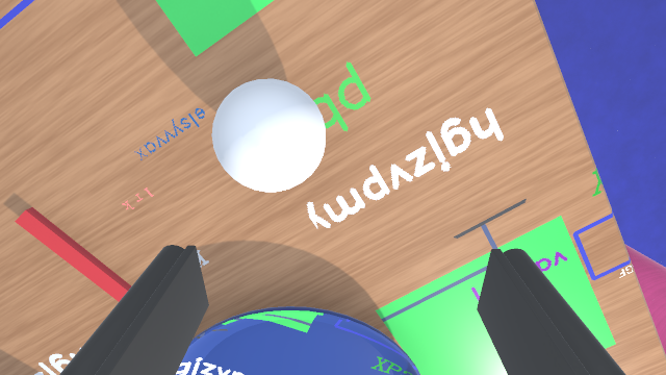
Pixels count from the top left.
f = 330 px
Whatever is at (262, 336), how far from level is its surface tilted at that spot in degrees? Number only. 0
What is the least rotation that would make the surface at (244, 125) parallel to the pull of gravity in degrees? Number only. 66
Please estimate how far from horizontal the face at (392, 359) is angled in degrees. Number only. 23
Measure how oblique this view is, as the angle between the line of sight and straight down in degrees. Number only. 19
